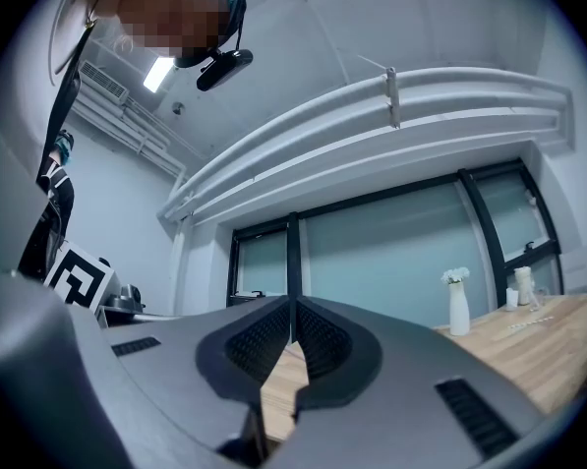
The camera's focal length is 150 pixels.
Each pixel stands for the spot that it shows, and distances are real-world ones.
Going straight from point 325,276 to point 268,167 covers 1.03 metres.
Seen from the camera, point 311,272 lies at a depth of 1.31 metres.
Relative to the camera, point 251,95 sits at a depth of 1.44 metres.
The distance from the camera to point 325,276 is 1.23 metres.
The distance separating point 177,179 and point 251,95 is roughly 1.57 metres.
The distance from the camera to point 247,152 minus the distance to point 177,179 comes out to -0.79 metres.
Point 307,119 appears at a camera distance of 0.75 metres.
